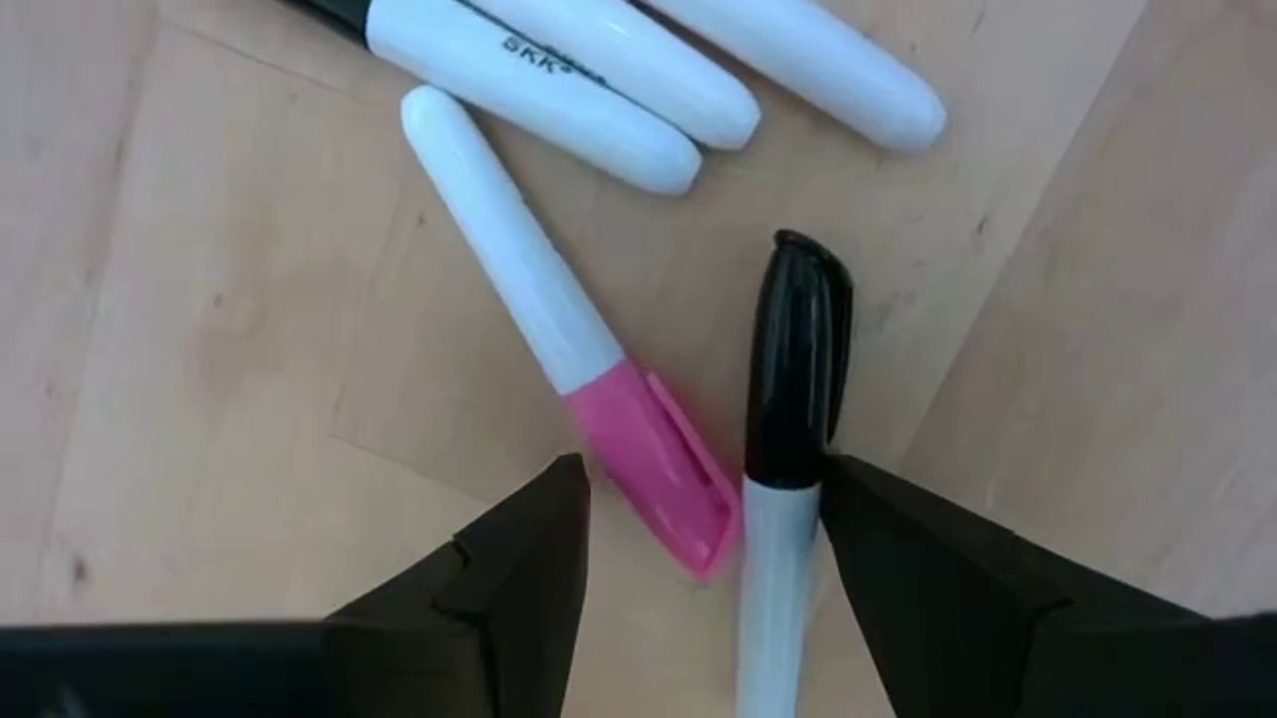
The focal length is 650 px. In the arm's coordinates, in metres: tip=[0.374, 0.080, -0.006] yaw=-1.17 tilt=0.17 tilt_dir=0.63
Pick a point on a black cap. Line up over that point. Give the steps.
Black cap: at (793, 379)
Where the gripper would land: (703, 478)
Error right in the picture ≈ 0.013 m
Error up in the picture ≈ 0.018 m
Picture right, in the arm's axes = (cos(yaw), sin(yaw)) = (cos(-1.17), sin(-1.17)) = (0.390, -0.921)
Picture up, in the arm's axes = (-sin(yaw), cos(yaw)) = (0.921, 0.390)
Move = error right × picture right + error up × picture up = 0.013 × (0.390, -0.921) + 0.018 × (0.921, 0.390) = (0.022, -0.005) m
Target = tip + move = (0.374, 0.080) + (0.022, -0.005) = (0.396, 0.075) m
Distance to move = √(0.022² + (-0.005)²) = 0.023 m
Lined up already (within 0.02 m)? 0.023 ≥ 0.02, so no
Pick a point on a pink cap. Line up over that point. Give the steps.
Pink cap: at (655, 463)
Where the gripper would land: (703, 478)
Error right in the picture ≈ -0.008 m
Error up in the picture ≈ 0.004 m
Picture right, in the arm's axes = (cos(yaw), sin(yaw)) = (cos(-1.17), sin(-1.17)) = (0.390, -0.921)
Picture up, in the arm's axes = (-sin(yaw), cos(yaw)) = (0.921, 0.390)
Move = error right × picture right + error up × picture up = -0.008 × (0.390, -0.921) + 0.004 × (0.921, 0.390) = (0.001, 0.009) m
Target = tip + move = (0.374, 0.080) + (0.001, 0.009) = (0.375, 0.089) m
Distance to move = √(0.001² + 0.009²) = 0.009 m
Lined up already (within 0.02 m)? 0.009 < 0.02, so yes
